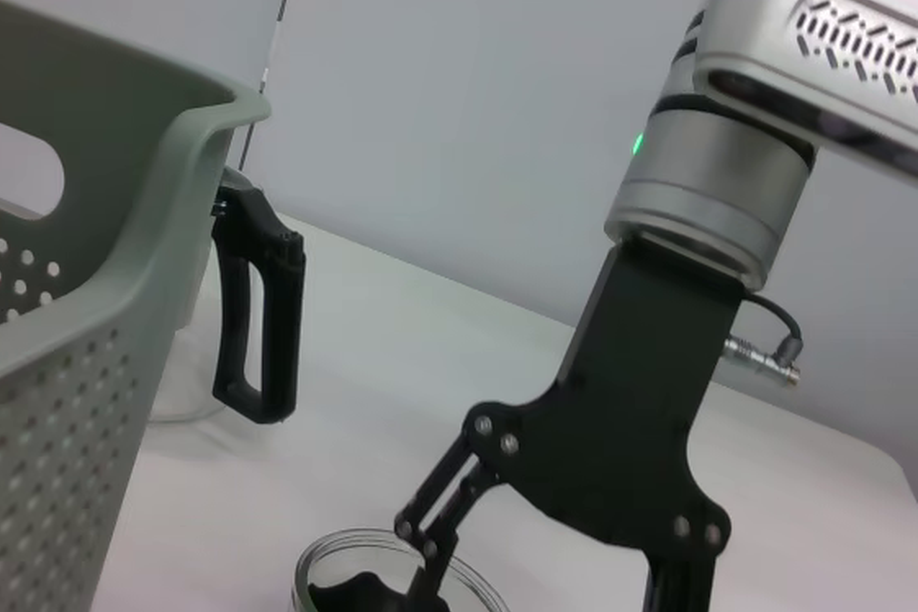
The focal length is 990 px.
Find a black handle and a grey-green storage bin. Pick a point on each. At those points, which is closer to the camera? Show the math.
Black handle: at (251, 236), depth: about 45.4 cm
Grey-green storage bin: at (22, 331), depth: about 17.9 cm
Depths: 17.9 < 45.4
Closer to the camera: grey-green storage bin
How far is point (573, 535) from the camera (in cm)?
50.0
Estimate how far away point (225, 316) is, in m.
0.49
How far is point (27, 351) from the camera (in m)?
0.17
